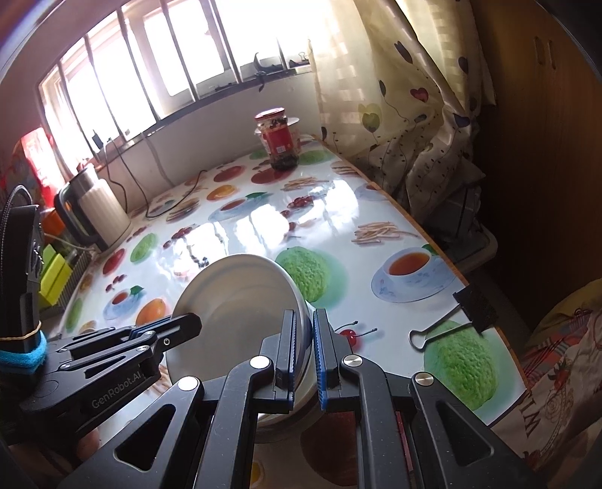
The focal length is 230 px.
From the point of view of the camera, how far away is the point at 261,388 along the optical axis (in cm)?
6.8

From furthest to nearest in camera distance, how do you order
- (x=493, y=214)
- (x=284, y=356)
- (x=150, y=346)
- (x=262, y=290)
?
(x=493, y=214), (x=262, y=290), (x=150, y=346), (x=284, y=356)

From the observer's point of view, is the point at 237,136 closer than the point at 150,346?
No

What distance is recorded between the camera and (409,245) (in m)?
0.254

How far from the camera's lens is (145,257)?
0.395m

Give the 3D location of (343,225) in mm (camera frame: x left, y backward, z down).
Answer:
(-58, -308, -40)

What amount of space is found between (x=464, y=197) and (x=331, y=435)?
27.18 inches

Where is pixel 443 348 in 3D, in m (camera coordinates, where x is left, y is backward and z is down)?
(-0.126, -0.164, 0.082)

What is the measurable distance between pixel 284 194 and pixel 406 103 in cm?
40.9

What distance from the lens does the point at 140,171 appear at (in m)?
0.598

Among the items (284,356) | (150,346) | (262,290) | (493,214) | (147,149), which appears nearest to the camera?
(284,356)

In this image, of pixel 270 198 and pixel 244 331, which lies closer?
pixel 244 331

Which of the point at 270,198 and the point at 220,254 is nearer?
the point at 220,254

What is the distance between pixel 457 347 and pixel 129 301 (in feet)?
1.510

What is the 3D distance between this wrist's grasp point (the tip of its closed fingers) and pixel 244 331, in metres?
0.052

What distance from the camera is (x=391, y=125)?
1.522ft

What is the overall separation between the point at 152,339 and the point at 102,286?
439mm

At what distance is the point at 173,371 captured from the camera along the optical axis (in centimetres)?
13.1

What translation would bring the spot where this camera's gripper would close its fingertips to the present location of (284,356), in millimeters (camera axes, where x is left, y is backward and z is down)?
(7, 48, 1)

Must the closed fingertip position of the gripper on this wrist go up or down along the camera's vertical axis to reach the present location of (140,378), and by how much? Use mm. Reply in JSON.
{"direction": "down", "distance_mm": 19}

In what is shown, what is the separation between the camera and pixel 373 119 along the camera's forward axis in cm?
45.9

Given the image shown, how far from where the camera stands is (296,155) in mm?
484

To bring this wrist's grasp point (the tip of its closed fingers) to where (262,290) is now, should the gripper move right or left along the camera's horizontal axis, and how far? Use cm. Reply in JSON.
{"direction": "left", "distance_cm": 2.6}

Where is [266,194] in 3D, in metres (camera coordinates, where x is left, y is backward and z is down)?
(0.065, -0.427, -0.116)

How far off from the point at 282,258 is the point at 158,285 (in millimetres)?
212

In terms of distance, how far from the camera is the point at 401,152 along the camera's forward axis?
1.629ft

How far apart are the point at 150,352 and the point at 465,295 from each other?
261mm
